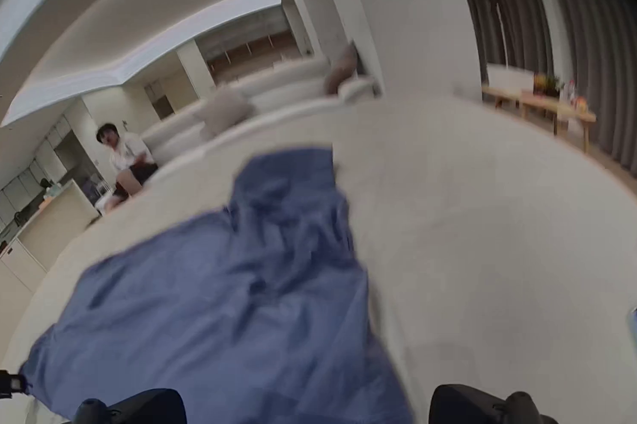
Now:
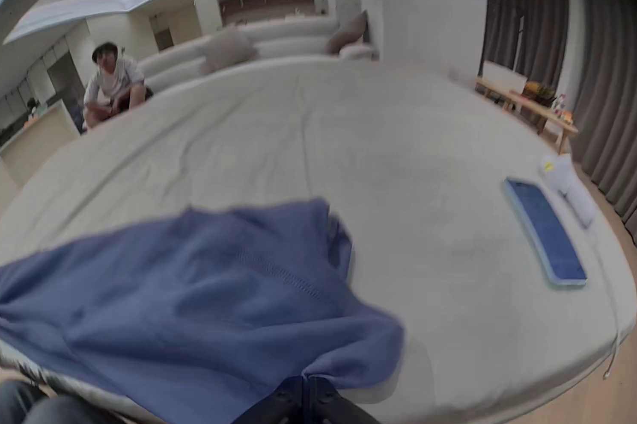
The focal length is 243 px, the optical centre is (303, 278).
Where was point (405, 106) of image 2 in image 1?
[474, 178]
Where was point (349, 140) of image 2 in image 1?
[432, 309]
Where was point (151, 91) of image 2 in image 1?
[156, 165]
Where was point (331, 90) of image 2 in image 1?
[359, 163]
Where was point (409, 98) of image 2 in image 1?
[467, 154]
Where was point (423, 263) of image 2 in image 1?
out of view
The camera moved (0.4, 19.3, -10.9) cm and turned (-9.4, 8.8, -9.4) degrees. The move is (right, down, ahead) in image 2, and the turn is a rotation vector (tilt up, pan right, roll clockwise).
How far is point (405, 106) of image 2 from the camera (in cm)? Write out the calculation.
In image 1: (474, 178)
Lens distortion: too large to triangulate
Estimated depth ≈ 35.9 cm
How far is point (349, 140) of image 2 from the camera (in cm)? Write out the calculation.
In image 1: (432, 309)
Lens distortion: too large to triangulate
Estimated depth ≈ 28.9 cm
